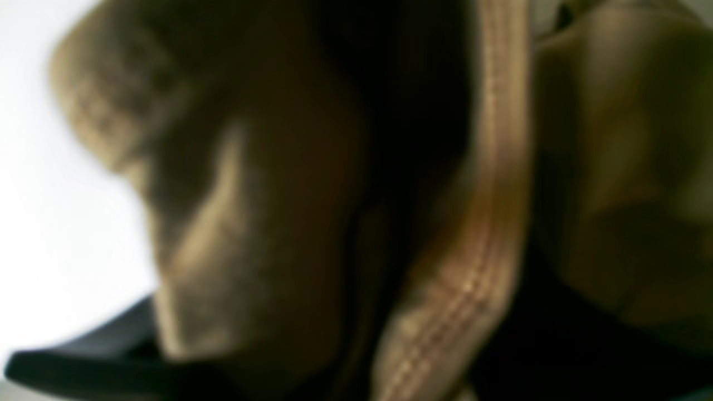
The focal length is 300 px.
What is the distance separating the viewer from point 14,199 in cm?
19.9

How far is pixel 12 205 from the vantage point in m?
0.199

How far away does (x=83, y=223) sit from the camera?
193mm

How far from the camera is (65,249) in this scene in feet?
0.646

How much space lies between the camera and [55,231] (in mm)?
197

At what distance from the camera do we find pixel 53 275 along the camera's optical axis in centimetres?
20.1

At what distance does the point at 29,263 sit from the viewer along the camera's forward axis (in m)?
0.202

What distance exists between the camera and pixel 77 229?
19.4 cm

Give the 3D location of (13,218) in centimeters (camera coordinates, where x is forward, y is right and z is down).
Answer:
(20.0, -23.8, 1.0)
